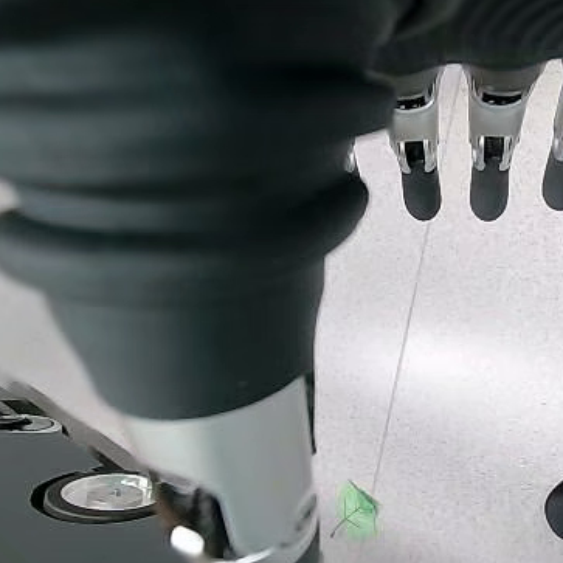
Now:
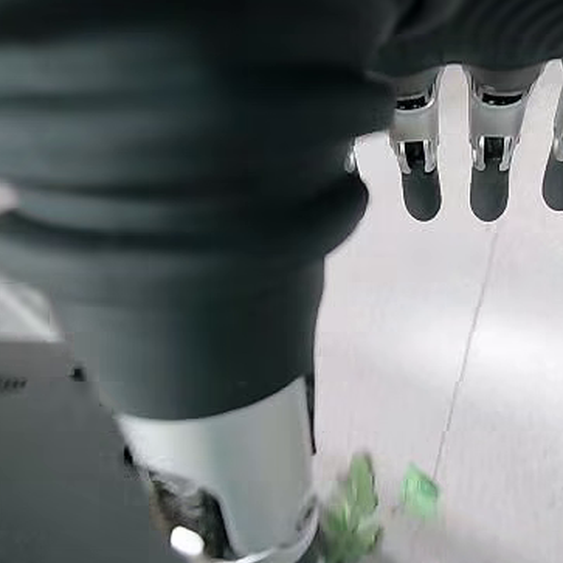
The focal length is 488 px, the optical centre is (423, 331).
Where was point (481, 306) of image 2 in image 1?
[412, 314]
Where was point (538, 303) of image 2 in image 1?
[466, 307]
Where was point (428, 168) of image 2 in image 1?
on the gripper
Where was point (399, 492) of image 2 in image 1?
[337, 513]
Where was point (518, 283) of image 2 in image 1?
[446, 289]
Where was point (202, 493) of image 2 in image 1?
on the gripper
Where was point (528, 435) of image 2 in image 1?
[462, 439]
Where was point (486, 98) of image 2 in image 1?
on the gripper
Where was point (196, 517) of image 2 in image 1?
on the gripper
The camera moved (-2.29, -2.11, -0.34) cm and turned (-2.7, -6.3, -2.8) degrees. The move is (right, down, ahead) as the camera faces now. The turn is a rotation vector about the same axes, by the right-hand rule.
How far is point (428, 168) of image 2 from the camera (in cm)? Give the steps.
In image 1: it moves with the camera, so can't triangulate
Depth: about 17.9 cm
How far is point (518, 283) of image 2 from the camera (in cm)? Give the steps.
In image 1: (446, 289)
Lens distortion: small
With the camera's turn undone = (446, 289) rotated by (2.7, 6.3, 2.8) degrees = (503, 268)
Shift in x = 503 - 518 = -15 px
Pixels from centre = 503 - 423 = 80 px
Depth = (focal length * move right - pixels from centre * move ahead) / shift = (488 * (-2.29) - 80 * (-0.34)) / (-15) = (-1117.52 - (-27.2)) / (-15) = -1090.32 / (-15) = 72.7 cm
